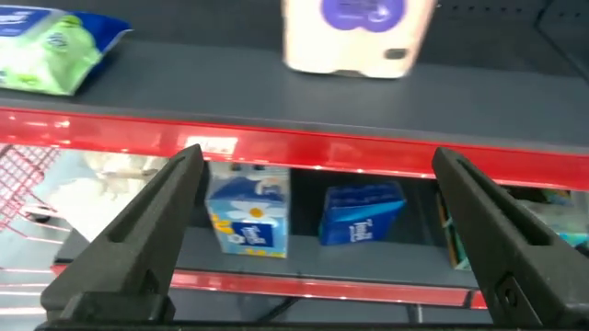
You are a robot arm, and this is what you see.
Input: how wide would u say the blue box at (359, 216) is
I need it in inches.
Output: about 6.1 in
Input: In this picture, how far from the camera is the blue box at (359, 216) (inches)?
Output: about 23.1 in
